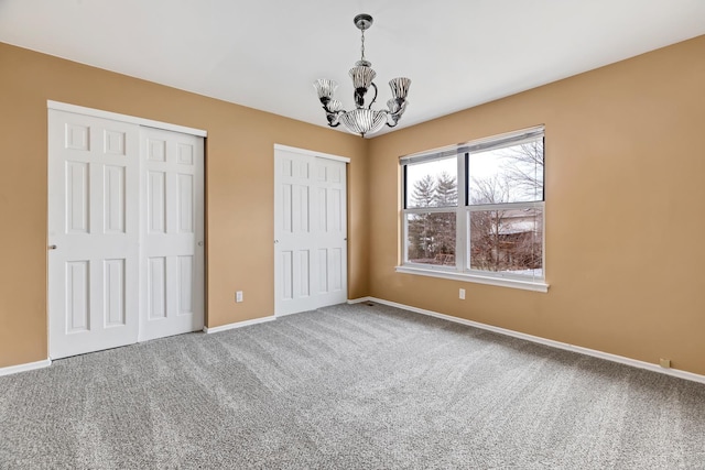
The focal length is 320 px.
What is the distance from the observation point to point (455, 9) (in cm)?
209

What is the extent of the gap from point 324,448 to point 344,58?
9.13 ft

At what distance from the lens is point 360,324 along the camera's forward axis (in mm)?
3826

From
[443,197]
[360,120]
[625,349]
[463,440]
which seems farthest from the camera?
[443,197]

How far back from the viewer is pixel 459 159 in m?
3.98

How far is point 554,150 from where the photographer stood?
312 centimetres

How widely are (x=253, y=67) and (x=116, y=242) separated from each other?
2.05 meters

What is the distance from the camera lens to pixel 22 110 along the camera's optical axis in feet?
8.46

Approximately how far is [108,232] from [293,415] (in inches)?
95.2

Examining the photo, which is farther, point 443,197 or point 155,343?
point 443,197

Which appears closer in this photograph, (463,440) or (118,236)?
(463,440)

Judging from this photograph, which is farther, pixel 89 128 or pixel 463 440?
pixel 89 128

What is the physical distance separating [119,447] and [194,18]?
8.63 feet

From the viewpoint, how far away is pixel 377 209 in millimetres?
4984

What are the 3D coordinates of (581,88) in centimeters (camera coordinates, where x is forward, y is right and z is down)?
(294, 207, -133)

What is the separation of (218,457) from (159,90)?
128 inches

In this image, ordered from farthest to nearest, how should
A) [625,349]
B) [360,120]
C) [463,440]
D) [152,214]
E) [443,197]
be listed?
[443,197]
[152,214]
[625,349]
[360,120]
[463,440]

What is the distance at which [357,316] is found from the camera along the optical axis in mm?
4145

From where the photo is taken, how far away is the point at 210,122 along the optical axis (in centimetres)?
355

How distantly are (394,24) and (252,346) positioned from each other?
2958mm

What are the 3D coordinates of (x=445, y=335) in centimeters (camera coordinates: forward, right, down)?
(345, 99, 107)

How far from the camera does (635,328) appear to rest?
8.75ft

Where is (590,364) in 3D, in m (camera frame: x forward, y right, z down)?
(2.71, 1.99, 1.08)
